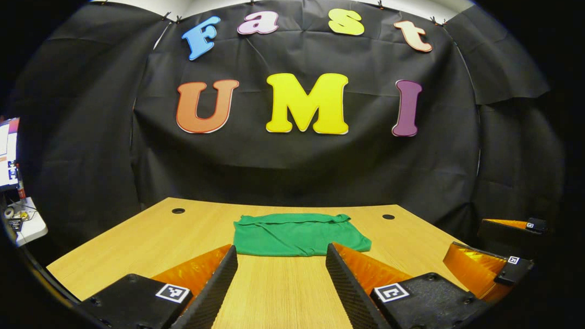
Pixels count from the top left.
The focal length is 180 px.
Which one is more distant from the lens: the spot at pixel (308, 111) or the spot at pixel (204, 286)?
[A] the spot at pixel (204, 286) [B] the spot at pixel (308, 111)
[B]
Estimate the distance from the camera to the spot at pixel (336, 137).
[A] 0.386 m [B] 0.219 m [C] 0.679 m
[C]
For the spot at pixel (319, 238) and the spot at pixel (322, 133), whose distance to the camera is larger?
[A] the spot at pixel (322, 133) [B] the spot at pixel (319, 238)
[A]
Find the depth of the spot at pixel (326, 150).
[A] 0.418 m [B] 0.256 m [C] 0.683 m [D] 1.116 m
[C]
